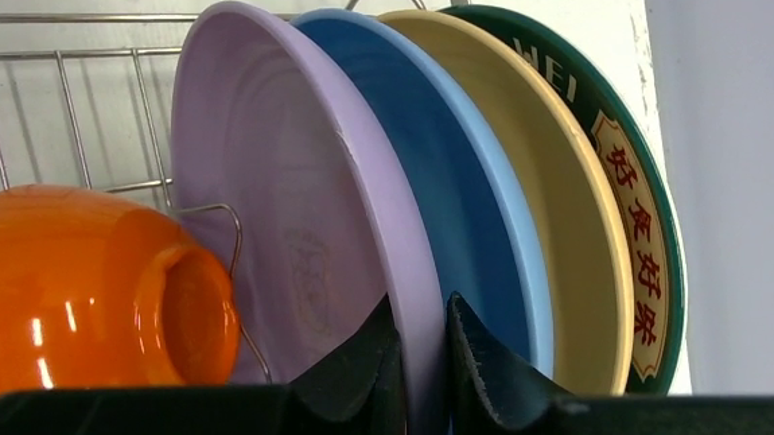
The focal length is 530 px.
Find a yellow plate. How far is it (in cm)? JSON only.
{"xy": [555, 159], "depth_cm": 15.4}
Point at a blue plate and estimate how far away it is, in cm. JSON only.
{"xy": [470, 199], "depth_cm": 14.0}
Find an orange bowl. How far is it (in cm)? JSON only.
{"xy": [105, 296], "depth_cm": 16.4}
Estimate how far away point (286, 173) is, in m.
0.182
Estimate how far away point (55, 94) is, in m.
0.247
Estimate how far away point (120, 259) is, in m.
0.172
